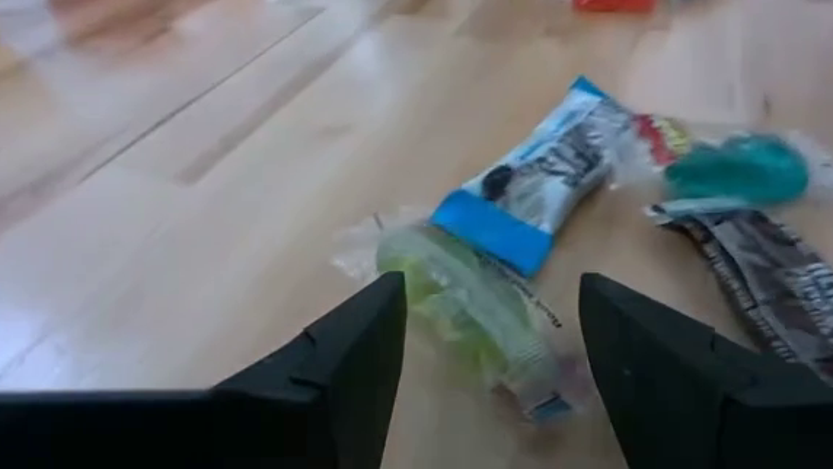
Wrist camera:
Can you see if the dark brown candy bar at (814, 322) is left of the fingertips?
no
